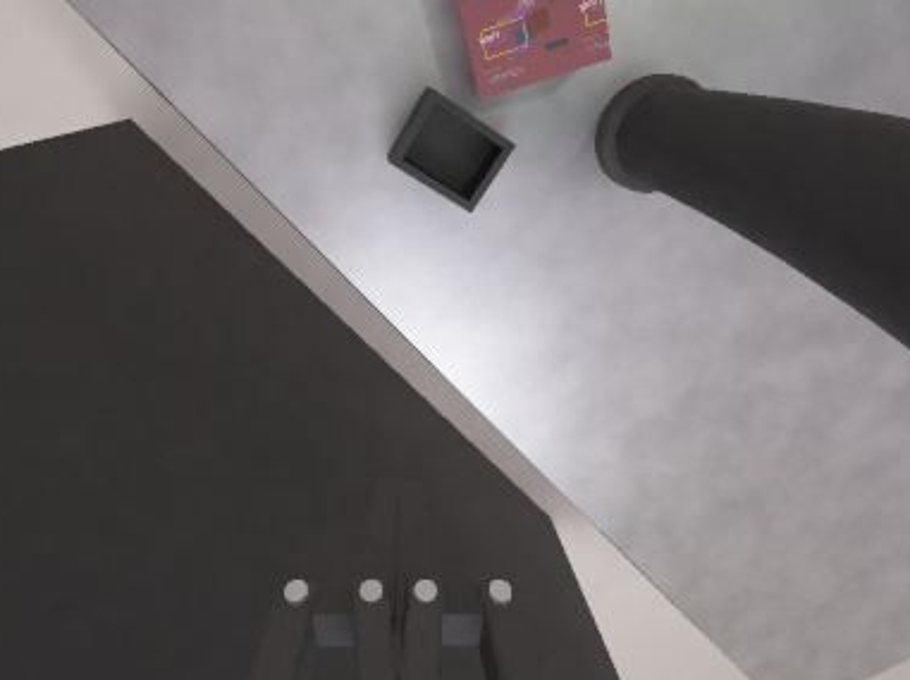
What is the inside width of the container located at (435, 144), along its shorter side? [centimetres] 4.6 centimeters
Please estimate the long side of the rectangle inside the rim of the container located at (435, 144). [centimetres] 6.2 centimeters
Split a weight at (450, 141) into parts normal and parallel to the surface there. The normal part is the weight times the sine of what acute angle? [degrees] 90°
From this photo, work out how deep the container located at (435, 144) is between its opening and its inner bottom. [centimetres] 3.1 centimeters
